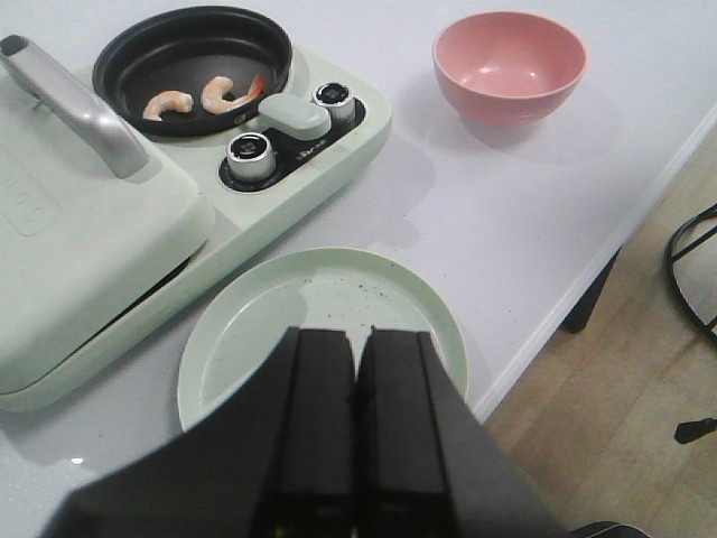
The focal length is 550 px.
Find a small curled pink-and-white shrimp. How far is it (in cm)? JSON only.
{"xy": [177, 101], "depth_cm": 45.1}
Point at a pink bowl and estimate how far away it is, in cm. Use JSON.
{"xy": [509, 66], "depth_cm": 54.6}
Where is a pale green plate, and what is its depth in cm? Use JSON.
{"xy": [350, 290], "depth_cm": 40.7}
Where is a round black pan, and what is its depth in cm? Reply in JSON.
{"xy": [177, 49], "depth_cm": 51.5}
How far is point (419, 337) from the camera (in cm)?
11.1
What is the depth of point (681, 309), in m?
1.281
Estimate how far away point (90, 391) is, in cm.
36.9
